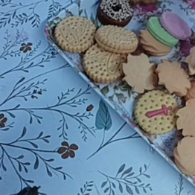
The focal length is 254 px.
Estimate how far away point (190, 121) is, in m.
0.249
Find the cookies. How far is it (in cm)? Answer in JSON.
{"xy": [165, 99], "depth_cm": 26.4}
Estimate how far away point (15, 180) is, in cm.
21.4
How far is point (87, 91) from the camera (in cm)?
26.7
